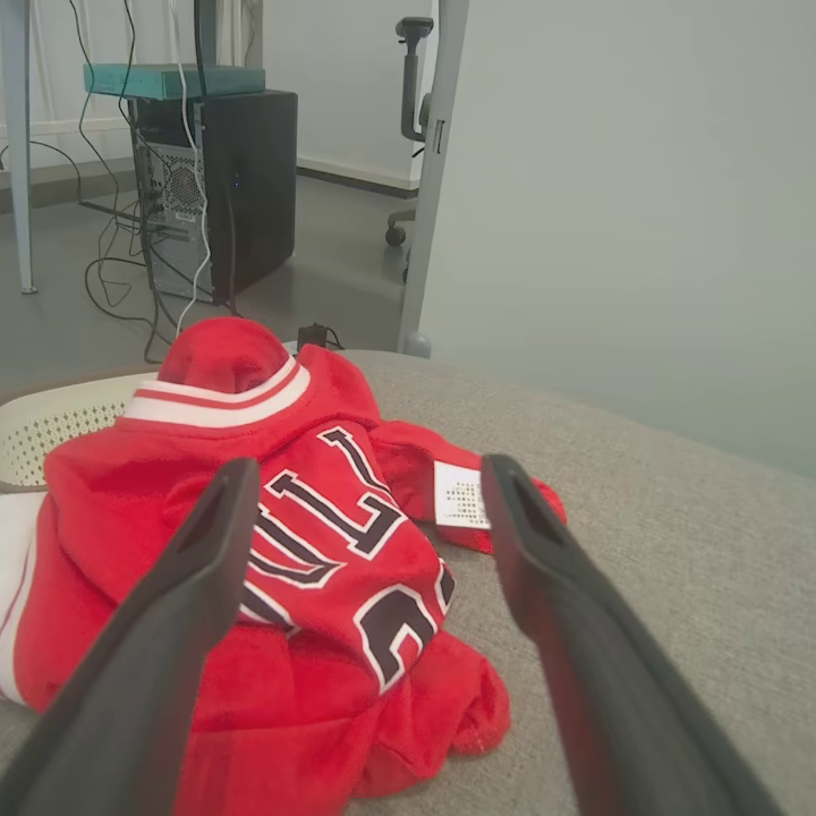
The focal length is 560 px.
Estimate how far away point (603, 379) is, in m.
0.67
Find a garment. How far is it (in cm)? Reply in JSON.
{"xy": [347, 693], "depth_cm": 16.3}
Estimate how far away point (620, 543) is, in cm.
26.3
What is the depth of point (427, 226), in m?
0.70
